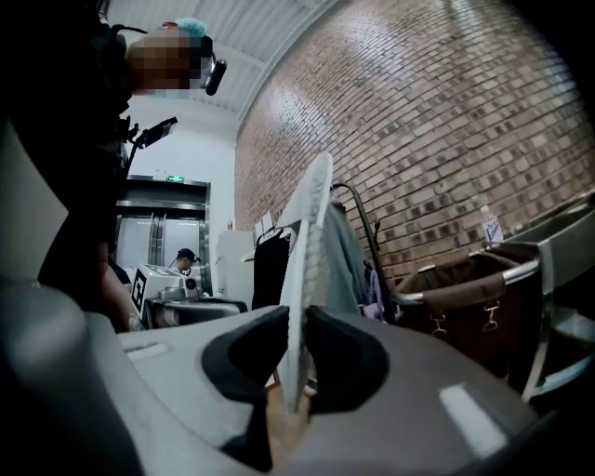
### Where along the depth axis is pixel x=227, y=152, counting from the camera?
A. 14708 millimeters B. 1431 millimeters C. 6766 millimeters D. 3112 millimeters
D.

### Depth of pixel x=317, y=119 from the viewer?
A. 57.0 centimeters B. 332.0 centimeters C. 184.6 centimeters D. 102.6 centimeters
D.

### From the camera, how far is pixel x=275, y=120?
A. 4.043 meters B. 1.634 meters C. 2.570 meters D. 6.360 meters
B.

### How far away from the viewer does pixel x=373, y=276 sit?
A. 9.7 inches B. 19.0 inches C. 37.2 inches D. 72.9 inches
B.

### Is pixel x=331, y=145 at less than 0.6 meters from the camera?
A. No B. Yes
A.

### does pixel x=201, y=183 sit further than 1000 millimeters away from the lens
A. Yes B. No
A.

